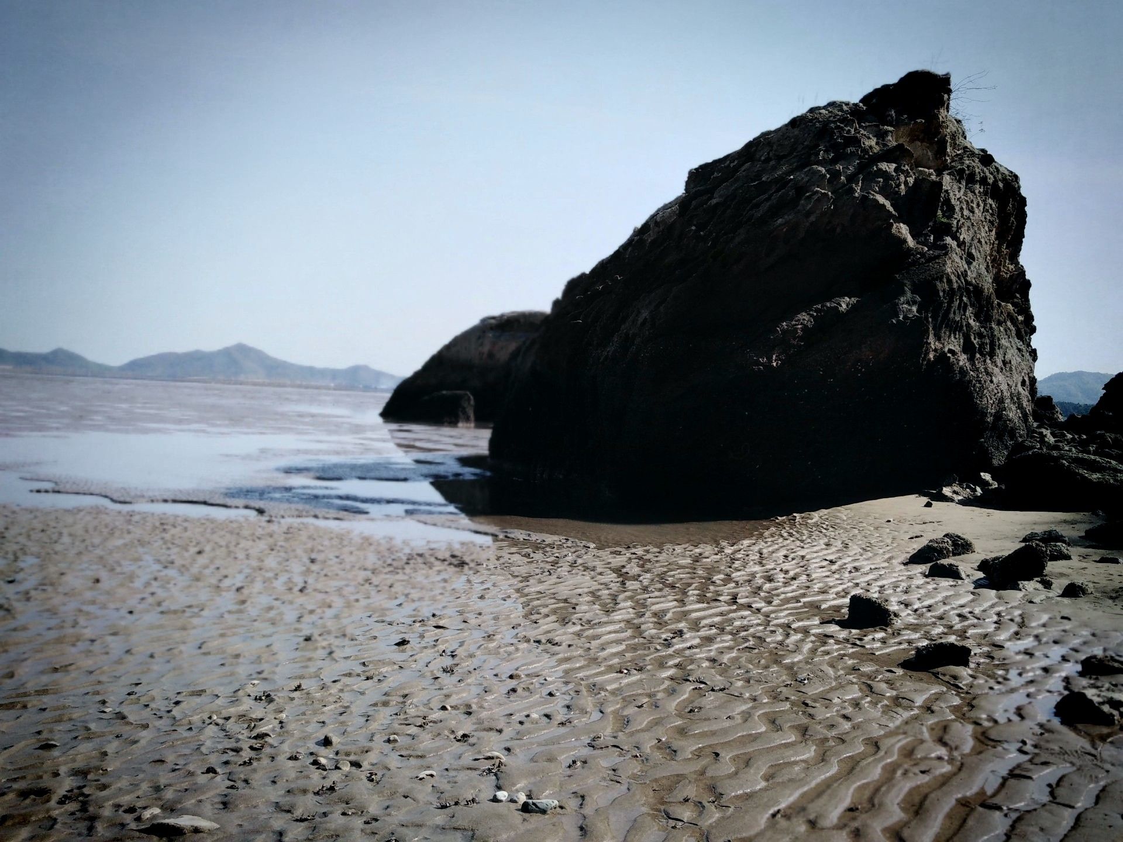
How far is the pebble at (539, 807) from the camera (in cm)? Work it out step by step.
Edges: (521, 806), (559, 806)
Actual size ≈ 18.6 cm
Size in pixels = 559 - 521 = 38 px
Focal length ≈ 760 px
Depth = focal length · actual size / size in pixels = 760 · 18.6 / 38 = 372.0 cm
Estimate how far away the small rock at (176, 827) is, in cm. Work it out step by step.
Edges: (141, 830), (213, 822)
Actual size ≈ 34.0 cm
Size in pixels = √((213 - 141)² + (830 - 822)²) = 72 px
Depth = focal length · actual size / size in pixels = 760 · 34.0 / 72 = 358.9 cm
